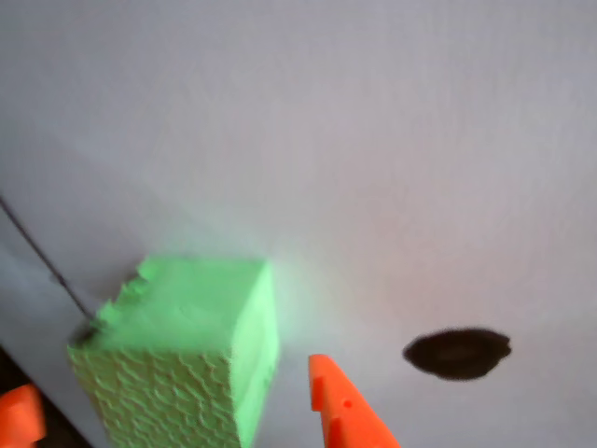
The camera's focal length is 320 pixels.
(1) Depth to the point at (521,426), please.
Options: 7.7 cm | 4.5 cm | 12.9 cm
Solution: 7.7 cm
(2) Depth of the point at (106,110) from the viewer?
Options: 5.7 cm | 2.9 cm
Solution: 5.7 cm
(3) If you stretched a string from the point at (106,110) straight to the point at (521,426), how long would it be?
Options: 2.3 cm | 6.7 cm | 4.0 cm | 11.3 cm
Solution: 11.3 cm
